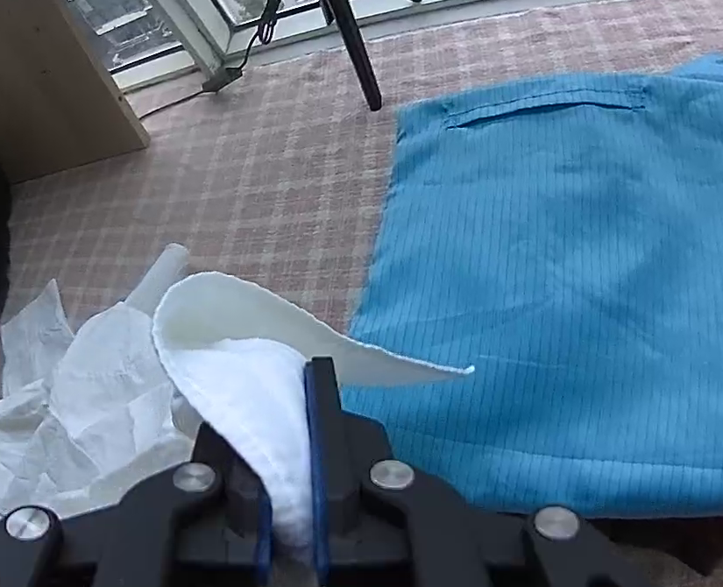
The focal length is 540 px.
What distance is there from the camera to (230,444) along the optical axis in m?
0.090

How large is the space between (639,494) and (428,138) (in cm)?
23.9

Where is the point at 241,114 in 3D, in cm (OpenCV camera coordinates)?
(-13.2, -19.9, 56.5)

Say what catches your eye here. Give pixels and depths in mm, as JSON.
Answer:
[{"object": "blue garment", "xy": [620, 295], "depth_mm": 248}]

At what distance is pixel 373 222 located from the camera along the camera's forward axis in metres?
0.432

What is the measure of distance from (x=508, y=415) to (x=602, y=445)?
0.049m

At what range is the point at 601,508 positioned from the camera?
218 mm

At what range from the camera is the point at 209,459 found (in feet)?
0.289

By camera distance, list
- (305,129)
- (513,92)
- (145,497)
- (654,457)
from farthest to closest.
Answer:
(305,129) > (513,92) > (654,457) > (145,497)

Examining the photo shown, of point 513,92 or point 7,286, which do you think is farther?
point 7,286

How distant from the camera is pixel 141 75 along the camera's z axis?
67.7 centimetres

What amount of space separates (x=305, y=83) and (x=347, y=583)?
55.0cm

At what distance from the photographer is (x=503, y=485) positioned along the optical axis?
0.238 meters

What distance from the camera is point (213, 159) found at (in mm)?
545

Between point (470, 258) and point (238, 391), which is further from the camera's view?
point (470, 258)

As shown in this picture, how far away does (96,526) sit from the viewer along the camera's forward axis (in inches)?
2.81

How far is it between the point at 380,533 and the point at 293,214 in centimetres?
40.9

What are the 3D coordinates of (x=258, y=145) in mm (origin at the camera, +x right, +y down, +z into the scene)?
(-103, -150, 528)
